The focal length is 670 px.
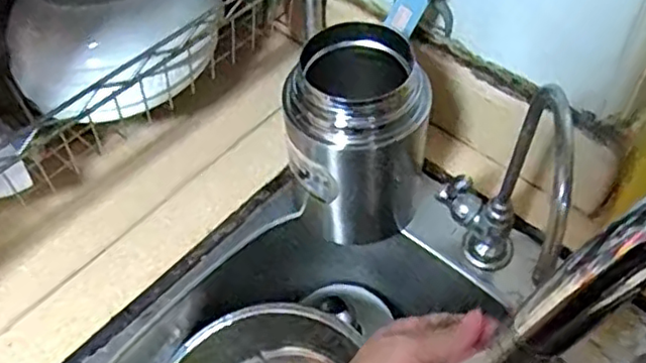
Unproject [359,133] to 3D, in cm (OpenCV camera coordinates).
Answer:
(2.7, -3.5, 48.8)

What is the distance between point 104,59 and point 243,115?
0.14 m

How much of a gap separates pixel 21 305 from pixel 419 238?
339 mm

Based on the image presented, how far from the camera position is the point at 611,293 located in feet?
0.74

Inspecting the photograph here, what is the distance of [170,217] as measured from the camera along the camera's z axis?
1.957 ft

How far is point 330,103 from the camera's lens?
48.6 cm

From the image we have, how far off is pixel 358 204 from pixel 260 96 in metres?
0.17

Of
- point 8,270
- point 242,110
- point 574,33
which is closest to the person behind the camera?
point 574,33

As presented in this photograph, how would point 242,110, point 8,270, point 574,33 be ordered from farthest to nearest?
point 242,110
point 8,270
point 574,33

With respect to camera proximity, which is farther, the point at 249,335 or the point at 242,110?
the point at 242,110

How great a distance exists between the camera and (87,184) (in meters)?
0.62

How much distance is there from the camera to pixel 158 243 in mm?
579

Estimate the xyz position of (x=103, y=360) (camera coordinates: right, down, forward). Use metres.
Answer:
(-0.173, 0.141, 0.524)

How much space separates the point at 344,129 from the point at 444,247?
0.16 metres

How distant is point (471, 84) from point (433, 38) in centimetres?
5.3

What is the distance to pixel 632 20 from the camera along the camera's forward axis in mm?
452

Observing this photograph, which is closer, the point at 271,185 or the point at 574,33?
the point at 574,33

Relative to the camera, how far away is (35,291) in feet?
1.81

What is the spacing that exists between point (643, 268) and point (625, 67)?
0.31 metres

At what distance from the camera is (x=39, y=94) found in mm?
592

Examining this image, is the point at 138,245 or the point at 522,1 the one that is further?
the point at 138,245

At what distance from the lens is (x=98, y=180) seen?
2.039ft

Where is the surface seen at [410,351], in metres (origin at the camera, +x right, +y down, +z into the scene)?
(0.048, 0.093, 0.365)
